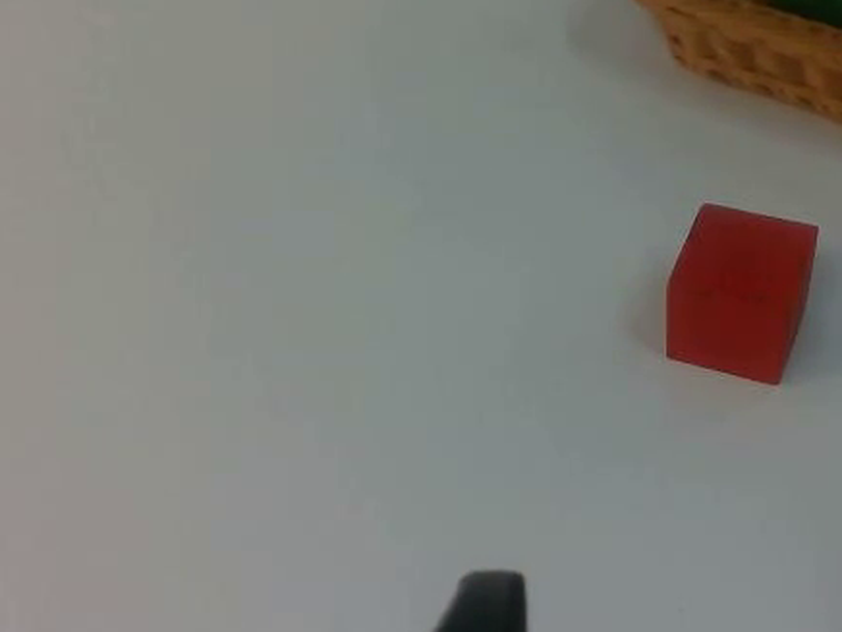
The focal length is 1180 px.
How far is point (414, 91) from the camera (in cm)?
63.4
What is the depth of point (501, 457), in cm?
47.8
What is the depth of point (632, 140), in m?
0.599
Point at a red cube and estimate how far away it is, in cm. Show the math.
Pixel: (736, 292)
Opposite edges: (718, 369), (756, 215)
Size in pixels = sqrt((756 - 718)^2 + (369 - 215)^2) = 159 px
Actual size ≈ 6.6 cm
Depth = focal length * actual size / size in pixels = 1180 * 6.6 / 159 = 49.0 cm
